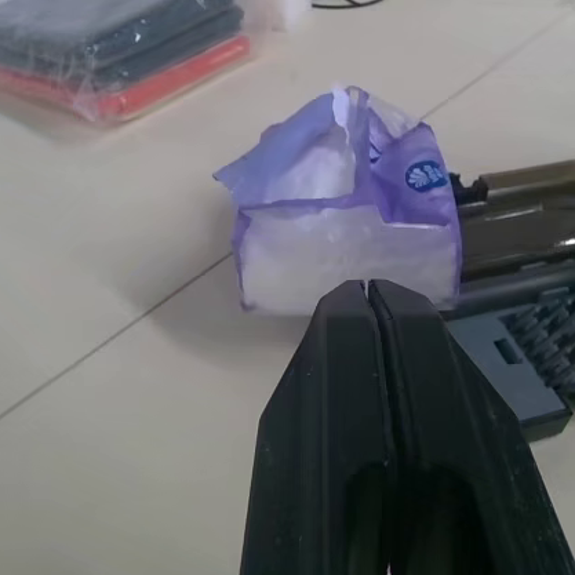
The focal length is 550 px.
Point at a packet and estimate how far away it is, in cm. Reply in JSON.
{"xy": [345, 211], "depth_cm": 21.7}
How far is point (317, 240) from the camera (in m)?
0.223
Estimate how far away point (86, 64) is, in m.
0.401
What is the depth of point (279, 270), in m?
0.231
